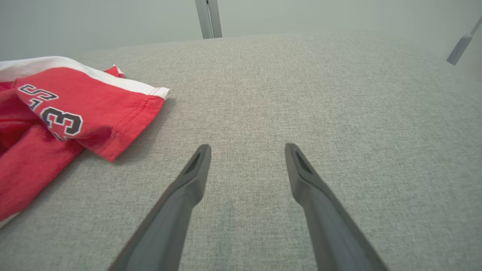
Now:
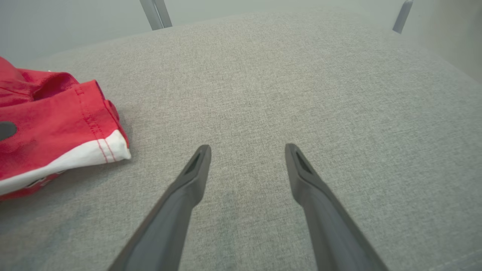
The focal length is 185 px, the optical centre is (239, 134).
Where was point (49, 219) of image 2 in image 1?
[111, 219]
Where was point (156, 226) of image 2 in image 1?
on the gripper
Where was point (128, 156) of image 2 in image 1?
hidden
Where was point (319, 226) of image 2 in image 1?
on the gripper
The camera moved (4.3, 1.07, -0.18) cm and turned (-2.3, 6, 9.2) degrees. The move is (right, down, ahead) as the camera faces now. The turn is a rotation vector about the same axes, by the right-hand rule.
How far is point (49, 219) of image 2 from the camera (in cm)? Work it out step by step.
Same point in image 1: (111, 219)
Lens distortion: too large to triangulate
Depth ≈ 13.0 cm
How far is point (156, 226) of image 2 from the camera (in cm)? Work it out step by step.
Same point in image 1: it moves with the camera, so can't triangulate
Depth ≈ 6.2 cm
